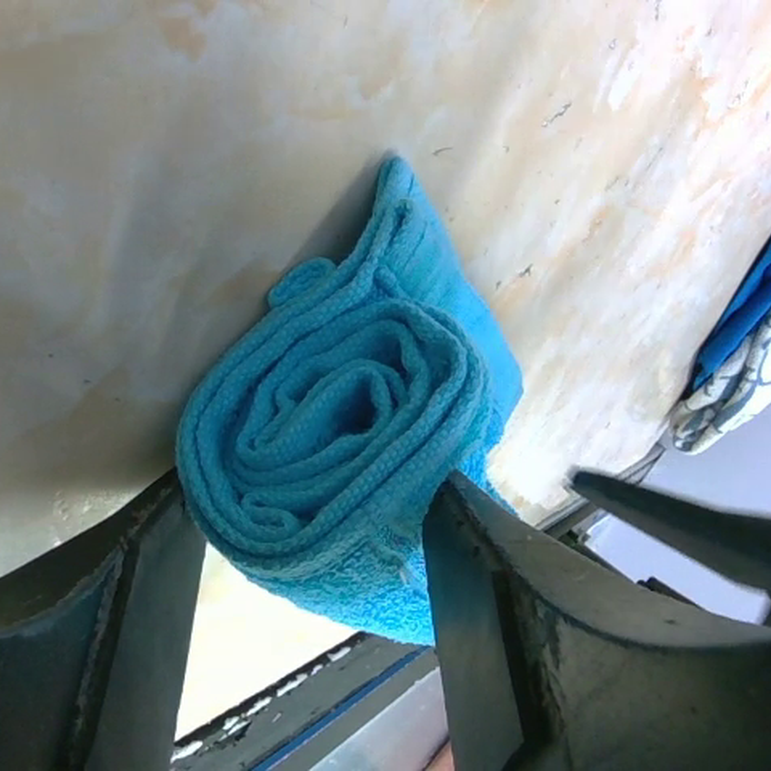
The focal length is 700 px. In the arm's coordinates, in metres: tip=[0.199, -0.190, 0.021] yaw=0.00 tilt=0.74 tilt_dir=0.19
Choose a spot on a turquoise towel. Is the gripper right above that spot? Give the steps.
Turquoise towel: pixel (355, 400)
Where the gripper would land: (308, 475)
Error right in the picture ≈ 0.005 m
Error up in the picture ≈ 0.025 m
Picture right, in the arm's axes = (cos(yaw), sin(yaw)) = (cos(0.00), sin(0.00)) = (1.000, 0.000)
Picture up, in the arm's axes = (-sin(yaw), cos(yaw)) = (0.000, 1.000)
Move = error right * picture right + error up * picture up = 0.005 * (1.000, 0.000) + 0.025 * (0.000, 1.000) = (0.005, 0.025) m
New position = tip + move = (0.199, -0.190) + (0.005, 0.025) = (0.204, -0.165) m
Length of the move = sqrt(0.005^2 + 0.025^2) = 0.025 m
Lined up (within 0.02 m)? 0.025 >= 0.02, so no
